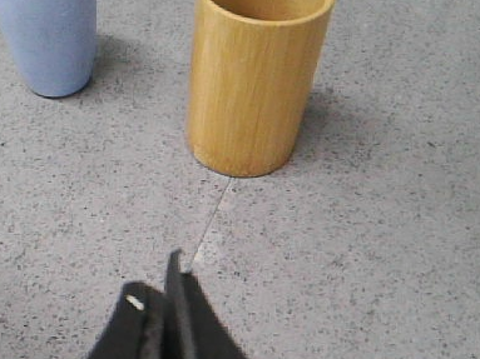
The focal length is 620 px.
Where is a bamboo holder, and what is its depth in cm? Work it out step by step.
Position in the image: (263, 0)
Endpoints: (193, 46), (312, 78)
Span in pixels = √((312 − 193)² + (78 − 46)²) = 123 px
True span ≈ 7.6 cm
Depth = focal length × true span ÷ span in pixels = 620 × 7.6 ÷ 123 = 38.3 cm
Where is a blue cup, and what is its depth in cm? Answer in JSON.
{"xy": [46, 23], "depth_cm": 42.2}
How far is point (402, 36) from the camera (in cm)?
54.4
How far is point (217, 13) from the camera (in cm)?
34.5
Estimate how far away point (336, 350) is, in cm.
34.8
